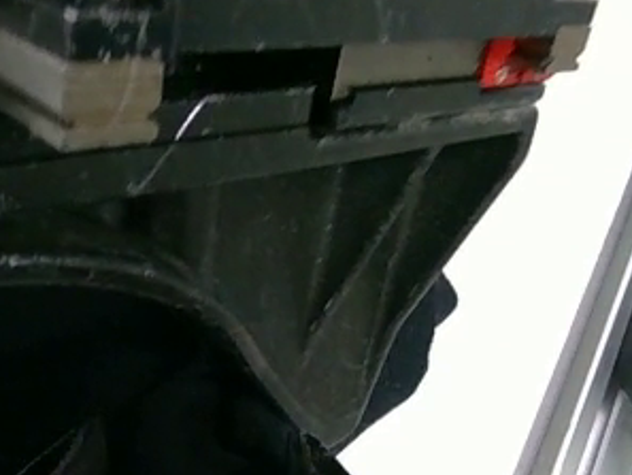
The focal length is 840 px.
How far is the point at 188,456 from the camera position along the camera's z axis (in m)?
0.157

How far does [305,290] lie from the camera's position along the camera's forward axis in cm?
13.1

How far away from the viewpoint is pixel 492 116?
0.423 ft

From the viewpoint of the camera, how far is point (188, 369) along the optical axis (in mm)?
164

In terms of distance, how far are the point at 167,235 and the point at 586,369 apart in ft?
0.782

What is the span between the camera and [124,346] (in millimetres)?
161

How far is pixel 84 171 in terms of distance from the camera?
0.080 metres

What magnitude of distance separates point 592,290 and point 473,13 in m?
0.242

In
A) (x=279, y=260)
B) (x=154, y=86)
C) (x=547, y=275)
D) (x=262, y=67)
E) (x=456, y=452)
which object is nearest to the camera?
(x=154, y=86)

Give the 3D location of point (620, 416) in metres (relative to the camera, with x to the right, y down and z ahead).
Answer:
(0.112, 0.067, 0.314)

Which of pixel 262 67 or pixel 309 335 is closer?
pixel 262 67

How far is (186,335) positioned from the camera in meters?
0.167

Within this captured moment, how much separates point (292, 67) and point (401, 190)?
0.040 metres

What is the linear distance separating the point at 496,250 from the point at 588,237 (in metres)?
0.066

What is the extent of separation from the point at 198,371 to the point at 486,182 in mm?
66

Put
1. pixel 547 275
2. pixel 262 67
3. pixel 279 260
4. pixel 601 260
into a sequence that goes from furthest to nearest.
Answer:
pixel 601 260
pixel 547 275
pixel 279 260
pixel 262 67

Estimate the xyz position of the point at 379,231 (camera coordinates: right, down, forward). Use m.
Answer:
(0.010, -0.001, 0.138)

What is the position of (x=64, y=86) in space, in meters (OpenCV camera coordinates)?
(-0.019, -0.011, 0.063)

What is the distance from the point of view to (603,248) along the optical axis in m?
0.341

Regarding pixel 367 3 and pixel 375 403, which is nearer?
pixel 367 3

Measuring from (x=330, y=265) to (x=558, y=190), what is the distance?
213 mm

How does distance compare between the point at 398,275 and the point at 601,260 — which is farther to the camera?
the point at 601,260

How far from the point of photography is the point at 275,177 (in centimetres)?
11.2
